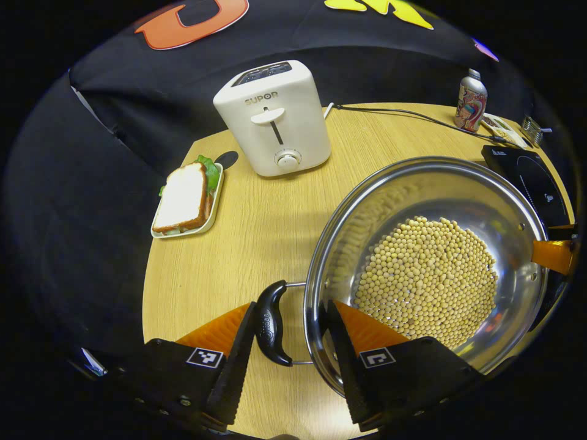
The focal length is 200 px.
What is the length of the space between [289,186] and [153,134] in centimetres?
49.7

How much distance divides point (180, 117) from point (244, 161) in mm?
310

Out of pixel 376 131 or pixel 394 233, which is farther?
pixel 376 131

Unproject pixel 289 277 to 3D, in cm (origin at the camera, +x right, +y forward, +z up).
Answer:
(-0.5, 20.8, -7.2)

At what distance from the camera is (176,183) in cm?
28.5

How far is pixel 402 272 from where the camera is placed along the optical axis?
0.544 ft

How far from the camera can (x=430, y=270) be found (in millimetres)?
157

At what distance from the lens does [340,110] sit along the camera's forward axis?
1.179 feet

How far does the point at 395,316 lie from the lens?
14.4 centimetres

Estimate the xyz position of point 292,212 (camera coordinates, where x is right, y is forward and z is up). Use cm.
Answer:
(-0.1, 25.2, 1.0)

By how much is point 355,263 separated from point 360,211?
0.196ft

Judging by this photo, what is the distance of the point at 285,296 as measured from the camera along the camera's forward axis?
197mm

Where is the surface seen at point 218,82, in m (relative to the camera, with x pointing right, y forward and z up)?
(-0.185, 0.338, 0.381)

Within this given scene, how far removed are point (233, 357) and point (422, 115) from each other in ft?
1.618

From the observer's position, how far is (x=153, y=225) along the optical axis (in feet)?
0.845

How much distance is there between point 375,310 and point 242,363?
131 mm

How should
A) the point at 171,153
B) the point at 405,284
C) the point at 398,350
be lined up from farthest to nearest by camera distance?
the point at 171,153
the point at 405,284
the point at 398,350

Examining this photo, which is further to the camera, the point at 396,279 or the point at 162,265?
the point at 162,265

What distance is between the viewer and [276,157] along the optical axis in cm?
24.2

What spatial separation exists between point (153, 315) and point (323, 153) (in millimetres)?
379

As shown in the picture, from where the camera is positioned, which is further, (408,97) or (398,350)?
(408,97)

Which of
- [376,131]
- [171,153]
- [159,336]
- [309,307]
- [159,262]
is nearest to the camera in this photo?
[309,307]

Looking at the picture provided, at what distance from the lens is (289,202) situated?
261 mm
